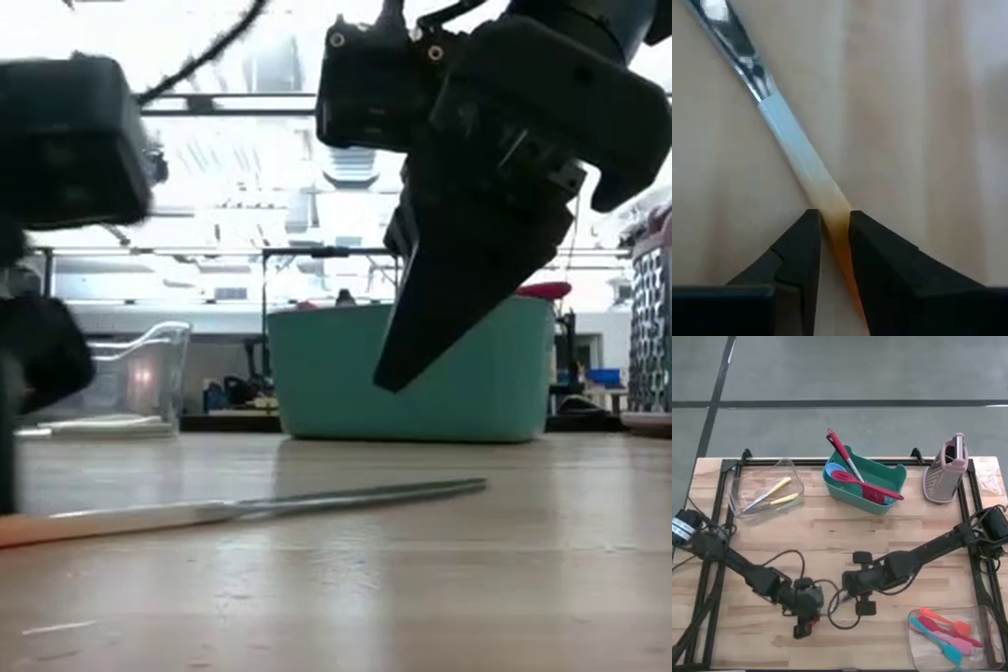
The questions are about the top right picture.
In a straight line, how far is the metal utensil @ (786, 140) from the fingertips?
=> 3.5 cm
